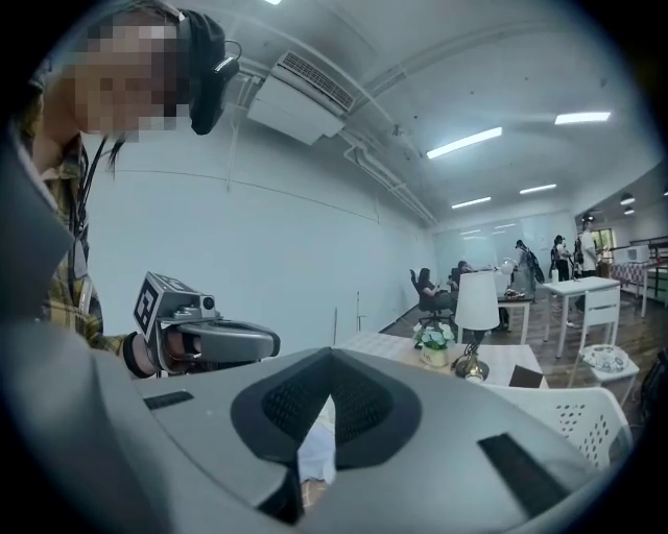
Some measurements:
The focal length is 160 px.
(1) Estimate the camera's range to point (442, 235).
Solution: roughly 446.3 cm
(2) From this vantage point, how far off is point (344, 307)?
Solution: roughly 201.7 cm
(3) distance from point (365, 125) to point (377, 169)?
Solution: roughly 68.0 cm
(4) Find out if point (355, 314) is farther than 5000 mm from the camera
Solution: no
